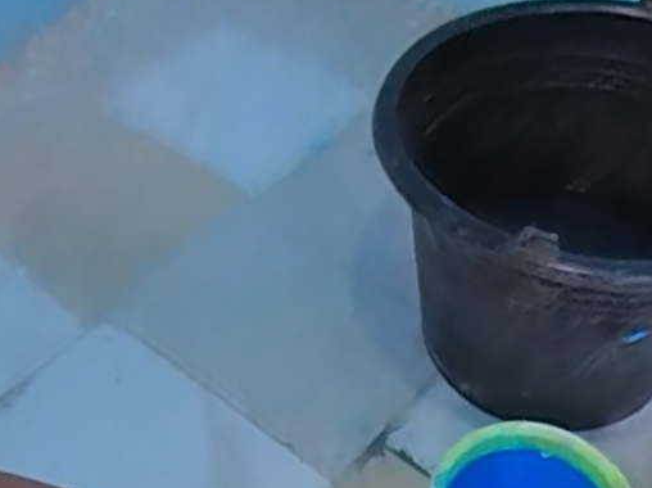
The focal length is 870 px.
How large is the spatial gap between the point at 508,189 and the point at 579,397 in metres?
0.189

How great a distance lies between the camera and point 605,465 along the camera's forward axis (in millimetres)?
589

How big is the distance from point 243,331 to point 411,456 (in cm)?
20.8

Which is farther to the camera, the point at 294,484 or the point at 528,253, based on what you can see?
the point at 294,484

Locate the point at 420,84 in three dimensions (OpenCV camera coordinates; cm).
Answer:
(7.6, -12.8, 71.3)

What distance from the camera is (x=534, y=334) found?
627mm

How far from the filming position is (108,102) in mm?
1027

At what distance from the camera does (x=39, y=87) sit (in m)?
1.035

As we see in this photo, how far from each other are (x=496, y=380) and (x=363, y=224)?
0.262m

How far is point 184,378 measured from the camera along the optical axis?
781 mm

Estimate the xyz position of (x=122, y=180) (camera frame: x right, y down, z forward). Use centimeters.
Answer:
(-22.5, -6.9, 96.1)

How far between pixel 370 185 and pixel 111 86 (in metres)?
0.348

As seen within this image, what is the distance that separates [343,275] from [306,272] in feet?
0.126

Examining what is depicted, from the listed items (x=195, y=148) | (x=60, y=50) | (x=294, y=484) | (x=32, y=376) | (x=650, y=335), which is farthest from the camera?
(x=60, y=50)

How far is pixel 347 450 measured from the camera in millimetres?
731

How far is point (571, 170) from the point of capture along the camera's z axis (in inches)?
30.71

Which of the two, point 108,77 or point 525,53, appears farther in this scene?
point 108,77

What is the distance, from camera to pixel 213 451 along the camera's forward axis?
28.91 inches

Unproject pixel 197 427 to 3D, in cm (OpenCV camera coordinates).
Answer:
(-11.3, 16.1, 75.1)

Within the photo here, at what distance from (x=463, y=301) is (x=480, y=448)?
0.367 feet

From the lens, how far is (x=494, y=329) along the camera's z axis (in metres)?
0.648

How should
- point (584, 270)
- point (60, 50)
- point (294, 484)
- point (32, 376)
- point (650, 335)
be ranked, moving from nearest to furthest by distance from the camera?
1. point (584, 270)
2. point (650, 335)
3. point (294, 484)
4. point (32, 376)
5. point (60, 50)

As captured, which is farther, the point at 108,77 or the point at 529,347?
the point at 108,77
